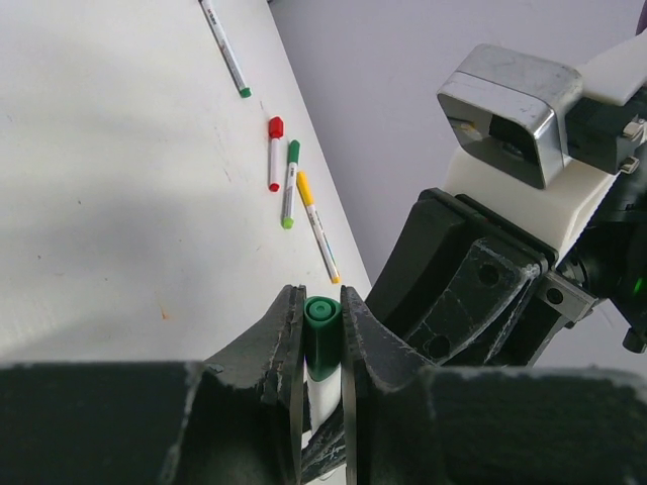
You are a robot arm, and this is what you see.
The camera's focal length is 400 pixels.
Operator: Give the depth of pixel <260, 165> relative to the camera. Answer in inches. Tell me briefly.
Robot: It's 16 inches away.
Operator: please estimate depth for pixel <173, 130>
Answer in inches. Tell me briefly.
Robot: I'd say 11 inches.
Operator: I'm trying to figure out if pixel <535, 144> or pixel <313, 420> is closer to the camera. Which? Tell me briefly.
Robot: It's pixel <535, 144>.
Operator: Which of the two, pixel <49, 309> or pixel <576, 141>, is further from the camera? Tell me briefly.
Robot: I'd go with pixel <49, 309>.
